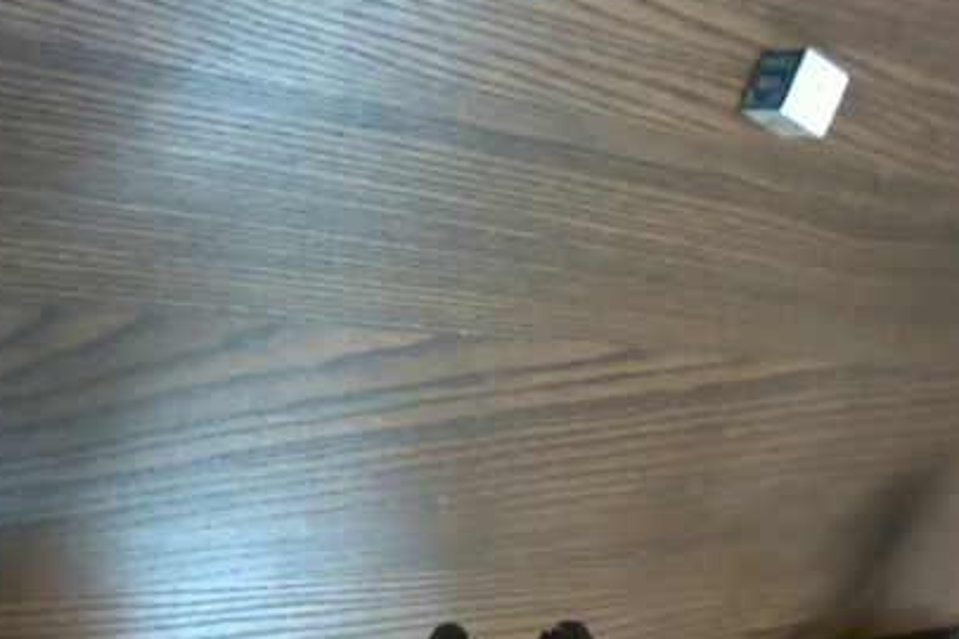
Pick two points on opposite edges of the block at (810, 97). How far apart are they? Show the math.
Physical size ≈ 4.0 cm
Opposite edges: (759, 75), (838, 109)
Apparent size = sqrt((838 - 759)^2 + (109 - 75)^2) = 86 px
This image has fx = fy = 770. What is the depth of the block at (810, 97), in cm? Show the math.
Depth = focal length * physical size / apparent size = 770 * 4.0 / 86 = 35.8 cm
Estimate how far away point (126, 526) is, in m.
0.316
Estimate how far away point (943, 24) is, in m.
0.407
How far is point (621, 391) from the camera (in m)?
0.397
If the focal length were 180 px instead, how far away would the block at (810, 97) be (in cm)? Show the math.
Depth = focal length * physical size / apparent size = 180 * 4.0 / 86 = 8.4 cm
